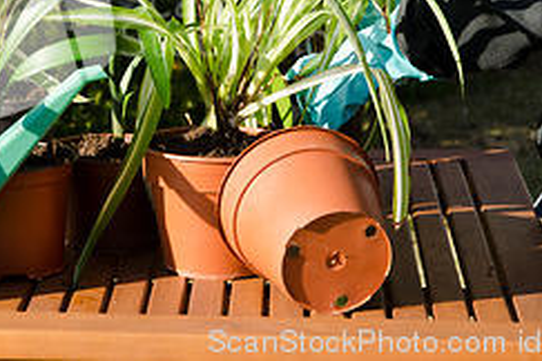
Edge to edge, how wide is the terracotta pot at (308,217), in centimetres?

15.5

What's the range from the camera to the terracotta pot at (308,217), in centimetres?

139.3

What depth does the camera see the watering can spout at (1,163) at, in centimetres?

145.0

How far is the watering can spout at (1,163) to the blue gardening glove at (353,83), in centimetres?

36.9

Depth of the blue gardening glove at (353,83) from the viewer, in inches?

64.4

